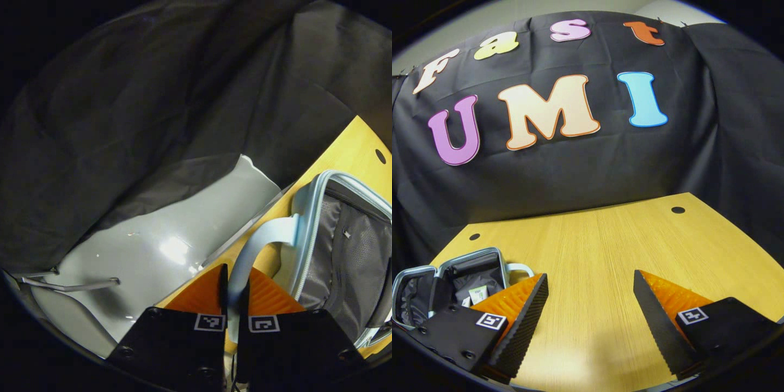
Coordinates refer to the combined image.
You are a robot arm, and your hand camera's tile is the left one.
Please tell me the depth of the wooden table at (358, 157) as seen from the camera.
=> Roughly 9.9 in.
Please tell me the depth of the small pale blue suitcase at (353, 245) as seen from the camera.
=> Roughly 5.8 in.
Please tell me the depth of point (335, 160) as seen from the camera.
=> Roughly 9.4 in.
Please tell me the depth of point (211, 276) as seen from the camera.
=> Roughly 4.5 in.
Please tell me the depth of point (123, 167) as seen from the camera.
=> Roughly 19.1 in.
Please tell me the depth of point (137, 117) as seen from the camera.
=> Roughly 14.4 in.
